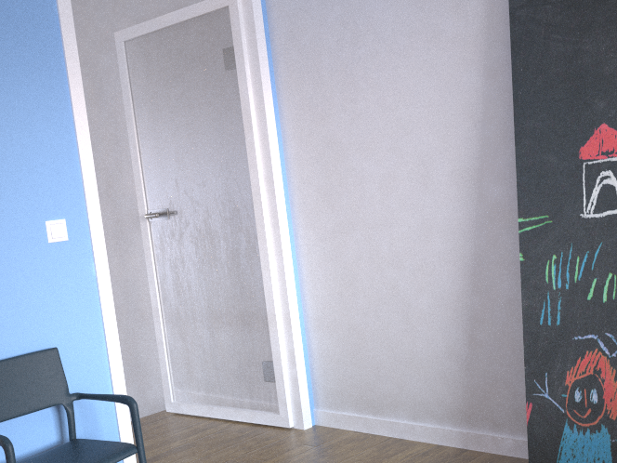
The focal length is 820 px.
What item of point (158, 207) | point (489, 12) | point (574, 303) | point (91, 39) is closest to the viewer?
point (574, 303)

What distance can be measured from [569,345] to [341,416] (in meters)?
1.36

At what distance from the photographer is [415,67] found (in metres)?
3.31

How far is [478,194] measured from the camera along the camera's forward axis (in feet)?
10.4

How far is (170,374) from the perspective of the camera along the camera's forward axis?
4.48 metres

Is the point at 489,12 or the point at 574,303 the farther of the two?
the point at 489,12

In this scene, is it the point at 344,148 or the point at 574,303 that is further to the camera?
the point at 344,148

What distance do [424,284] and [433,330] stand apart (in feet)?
0.65

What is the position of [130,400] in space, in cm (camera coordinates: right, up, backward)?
(-60, -57, -277)

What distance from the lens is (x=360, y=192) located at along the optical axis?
11.8 feet

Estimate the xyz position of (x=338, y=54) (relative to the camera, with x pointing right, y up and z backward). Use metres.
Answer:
(0.13, 0.76, -3.58)

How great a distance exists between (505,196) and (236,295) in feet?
5.04

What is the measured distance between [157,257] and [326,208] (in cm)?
115

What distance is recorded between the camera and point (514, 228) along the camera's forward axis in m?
3.07

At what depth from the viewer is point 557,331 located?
2.80 metres

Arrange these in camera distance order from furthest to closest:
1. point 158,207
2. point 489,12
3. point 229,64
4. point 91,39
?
point 91,39, point 158,207, point 229,64, point 489,12

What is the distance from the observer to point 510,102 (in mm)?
3029

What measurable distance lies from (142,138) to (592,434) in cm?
274

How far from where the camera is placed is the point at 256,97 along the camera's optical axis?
3.84m

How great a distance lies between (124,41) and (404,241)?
1960mm

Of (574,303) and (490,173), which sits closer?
(574,303)

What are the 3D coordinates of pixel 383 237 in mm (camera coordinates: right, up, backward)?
(321, -27, -3526)

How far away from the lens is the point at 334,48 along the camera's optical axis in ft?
11.8
